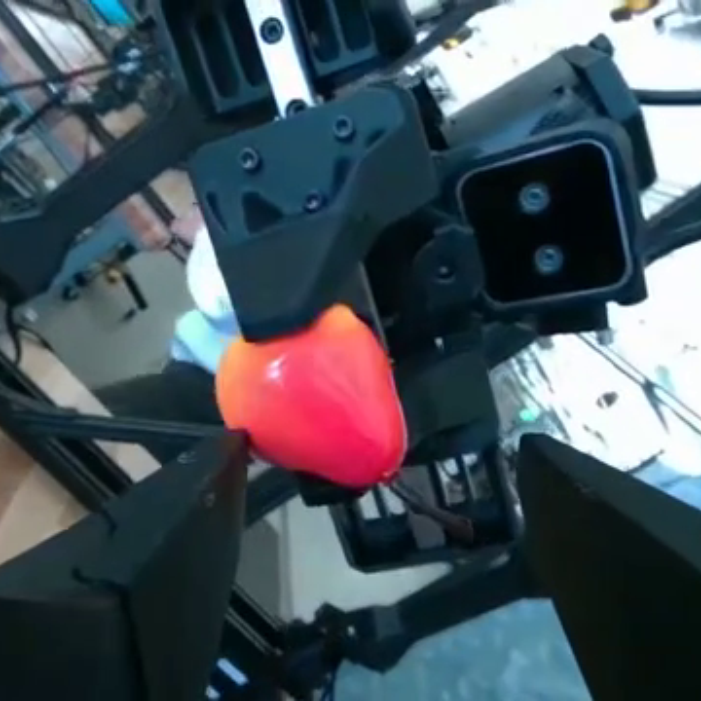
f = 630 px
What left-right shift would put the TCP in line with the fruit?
11 millimetres to the left.

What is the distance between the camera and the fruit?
105 millimetres.

